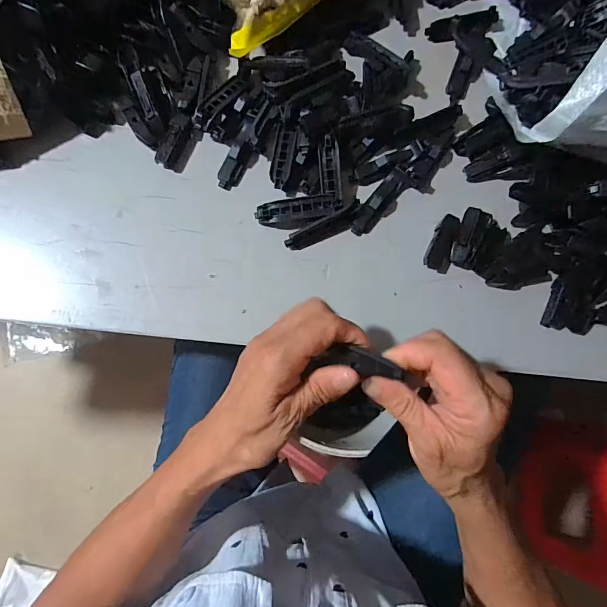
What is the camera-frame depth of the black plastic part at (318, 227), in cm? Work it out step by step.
Opposite edges: (285, 246), (360, 205)
Actual size parallel to the image plane ≈ 7.6 cm
Size in pixels = √((360 - 285)² + (246 - 205)²) = 85 px
Focal length ≈ 380 px
Distance from the camera = focal length · actual size / size in pixels = 380 · 7.6 / 85 = 34.0 cm
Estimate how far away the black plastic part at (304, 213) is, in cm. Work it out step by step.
Opposite edges: (255, 218), (343, 206)
Actual size parallel to the image plane ≈ 7.9 cm
Size in pixels = √((343 - 255)² + (218 - 206)²) = 89 px
Distance from the camera = focal length · actual size / size in pixels = 380 · 7.9 / 89 = 33.7 cm
